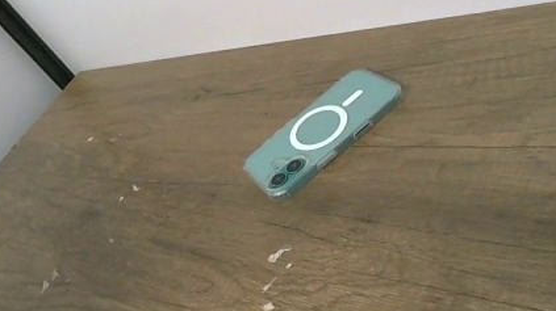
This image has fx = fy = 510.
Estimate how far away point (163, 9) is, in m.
0.68
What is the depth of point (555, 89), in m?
0.38
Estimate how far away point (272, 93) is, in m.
0.56
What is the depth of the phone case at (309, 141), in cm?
46.4
